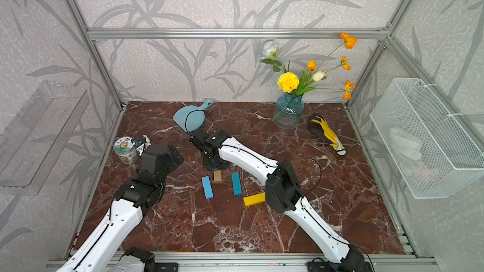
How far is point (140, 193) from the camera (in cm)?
55.3
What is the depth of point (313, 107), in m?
1.22
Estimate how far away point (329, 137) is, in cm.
104.9
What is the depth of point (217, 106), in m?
1.23
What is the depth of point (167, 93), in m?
1.23
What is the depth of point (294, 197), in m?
0.68
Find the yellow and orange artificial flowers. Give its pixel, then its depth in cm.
(289, 81), 89.0 cm
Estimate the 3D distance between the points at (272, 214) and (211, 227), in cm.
22.4
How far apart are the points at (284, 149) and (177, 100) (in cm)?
59.3
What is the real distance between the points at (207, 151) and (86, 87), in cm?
62.8
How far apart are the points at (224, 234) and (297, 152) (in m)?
0.46
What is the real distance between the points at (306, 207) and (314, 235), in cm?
7.6
